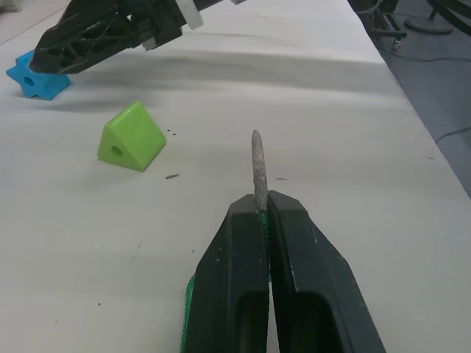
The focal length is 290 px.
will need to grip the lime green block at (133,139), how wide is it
Around 3.6 centimetres across.
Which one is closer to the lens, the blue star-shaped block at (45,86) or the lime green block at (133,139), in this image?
The lime green block is nearer the lens.
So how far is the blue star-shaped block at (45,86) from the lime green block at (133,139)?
Roughly 10.7 centimetres.
